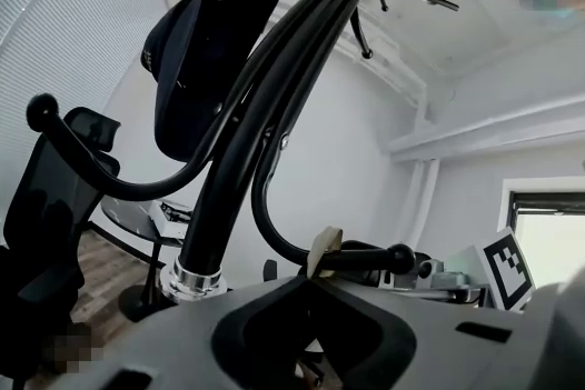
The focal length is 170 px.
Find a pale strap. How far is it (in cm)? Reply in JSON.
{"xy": [326, 246], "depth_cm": 11.4}
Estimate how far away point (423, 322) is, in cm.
4.4
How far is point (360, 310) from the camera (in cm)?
6.2
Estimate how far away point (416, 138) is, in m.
1.350
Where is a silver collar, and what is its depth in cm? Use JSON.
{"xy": [195, 276], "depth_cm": 9.6}
